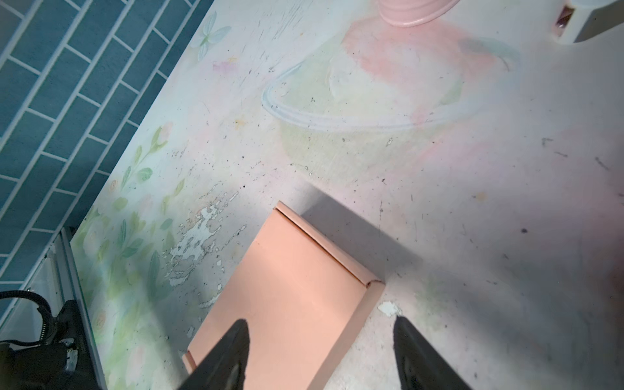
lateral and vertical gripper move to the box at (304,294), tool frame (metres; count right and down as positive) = (-0.008, 0.038)
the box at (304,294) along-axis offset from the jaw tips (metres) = 0.052
